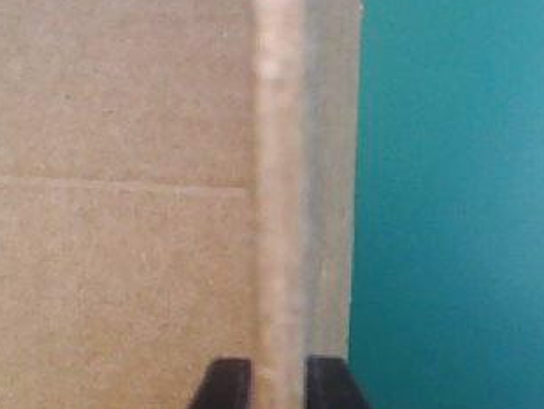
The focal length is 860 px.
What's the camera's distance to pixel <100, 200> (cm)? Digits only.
16.8
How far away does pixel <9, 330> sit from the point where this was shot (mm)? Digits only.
175
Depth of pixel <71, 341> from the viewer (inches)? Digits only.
6.9
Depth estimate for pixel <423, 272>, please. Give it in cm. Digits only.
39.2
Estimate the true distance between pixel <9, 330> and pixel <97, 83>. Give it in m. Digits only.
0.053
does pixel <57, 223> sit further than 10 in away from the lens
no
